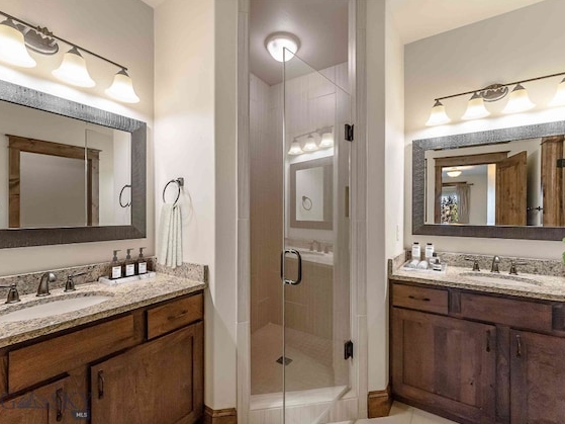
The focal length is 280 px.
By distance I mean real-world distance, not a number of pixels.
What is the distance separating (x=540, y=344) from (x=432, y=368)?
0.63 meters

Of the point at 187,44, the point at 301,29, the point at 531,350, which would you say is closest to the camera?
the point at 531,350

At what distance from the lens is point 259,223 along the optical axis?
87.6 inches

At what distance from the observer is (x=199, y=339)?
1.70 meters

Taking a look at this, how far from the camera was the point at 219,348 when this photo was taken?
1.69m

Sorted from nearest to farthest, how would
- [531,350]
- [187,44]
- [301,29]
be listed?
[531,350], [187,44], [301,29]

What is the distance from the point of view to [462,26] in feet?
7.17

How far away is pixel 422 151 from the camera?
92.1 inches

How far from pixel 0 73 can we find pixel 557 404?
3.44 m

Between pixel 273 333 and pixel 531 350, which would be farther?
pixel 273 333

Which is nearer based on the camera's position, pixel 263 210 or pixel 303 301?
pixel 303 301

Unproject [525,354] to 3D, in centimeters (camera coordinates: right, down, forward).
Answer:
(140, 82, 154)

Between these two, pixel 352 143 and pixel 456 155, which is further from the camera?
pixel 456 155

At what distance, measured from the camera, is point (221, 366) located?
5.54 ft

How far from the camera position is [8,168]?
1504 millimetres

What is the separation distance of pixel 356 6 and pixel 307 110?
83 cm

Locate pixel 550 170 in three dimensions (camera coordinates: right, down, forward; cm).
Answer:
(193, -30, 190)

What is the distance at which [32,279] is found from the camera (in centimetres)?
155

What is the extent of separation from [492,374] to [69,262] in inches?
104

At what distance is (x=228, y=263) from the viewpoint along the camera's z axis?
1.70m

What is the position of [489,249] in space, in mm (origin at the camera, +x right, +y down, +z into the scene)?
(1622, 292, 2089)

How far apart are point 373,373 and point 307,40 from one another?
2623 millimetres

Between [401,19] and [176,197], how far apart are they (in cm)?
218
